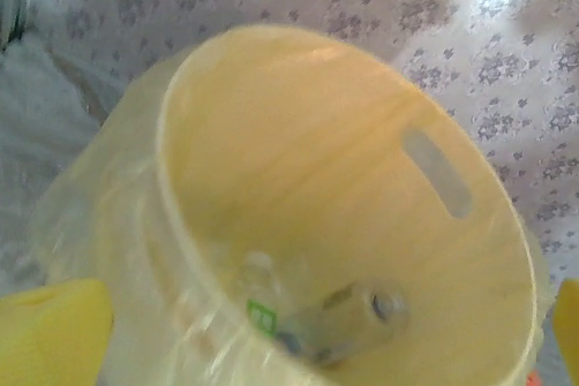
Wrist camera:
To be level with the bin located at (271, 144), the gripper must still advance 30 centimetres.
Relative to the end effector, the bin falls on the left.
